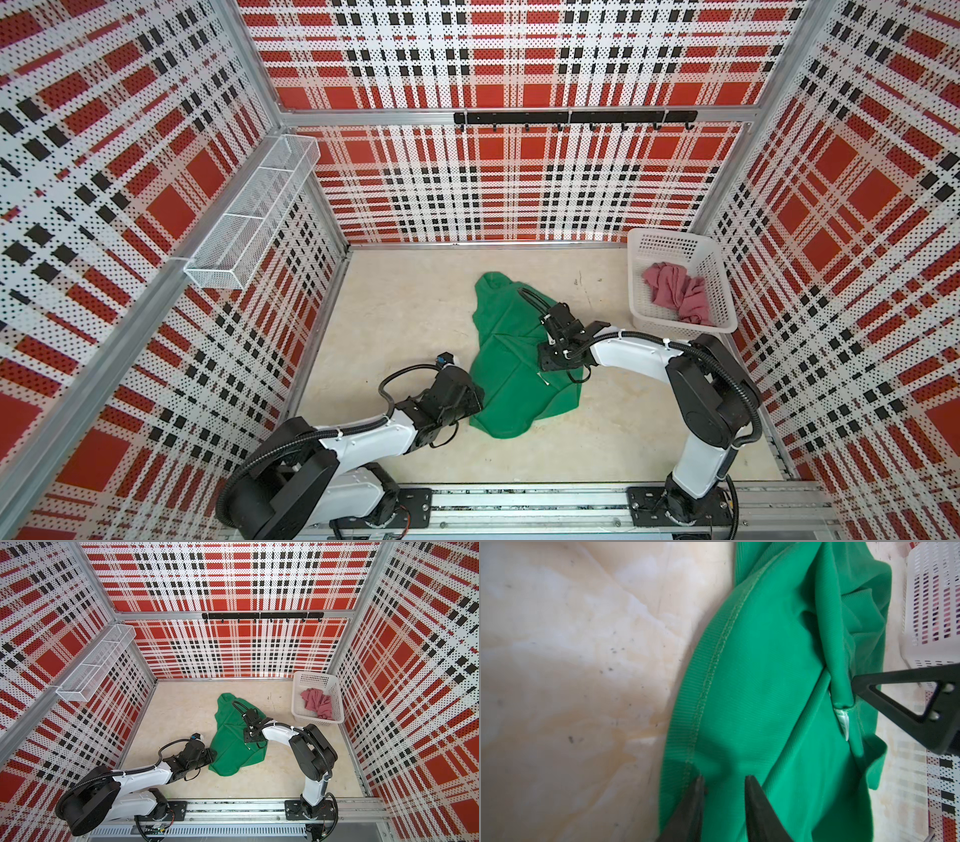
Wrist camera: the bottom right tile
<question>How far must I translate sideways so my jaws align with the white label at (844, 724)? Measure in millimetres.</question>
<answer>Right by 128 millimetres.</answer>
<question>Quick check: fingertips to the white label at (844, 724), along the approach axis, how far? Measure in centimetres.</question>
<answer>~8 centimetres.</answer>
